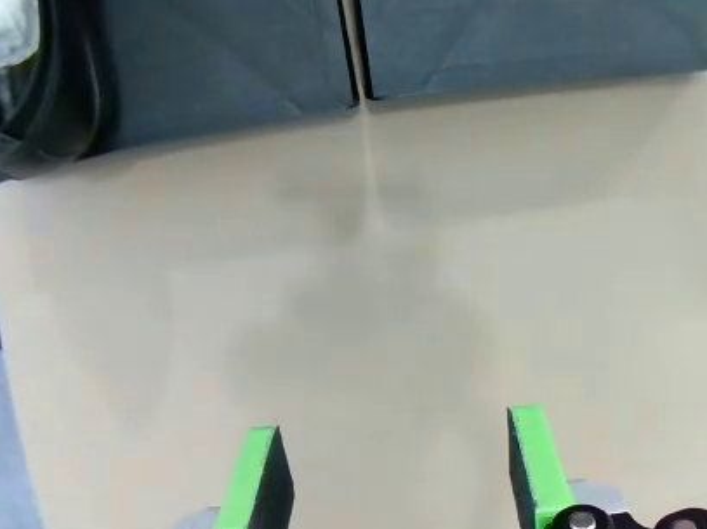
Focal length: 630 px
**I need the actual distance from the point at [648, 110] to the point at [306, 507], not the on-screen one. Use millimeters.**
331 millimeters

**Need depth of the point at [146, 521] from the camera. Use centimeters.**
38.1 centimeters

